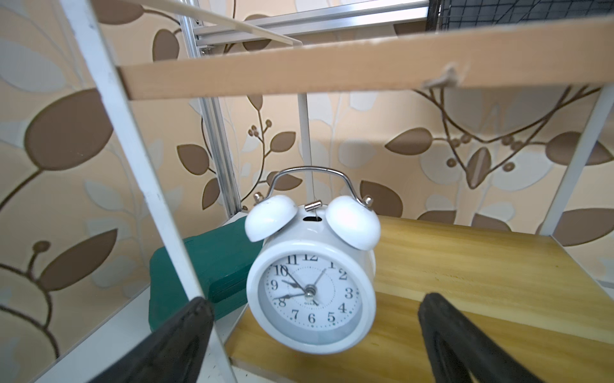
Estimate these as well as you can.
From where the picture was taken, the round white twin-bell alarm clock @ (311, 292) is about 143 mm away.
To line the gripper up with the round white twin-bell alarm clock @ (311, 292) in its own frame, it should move 2 mm left and 35 mm down.
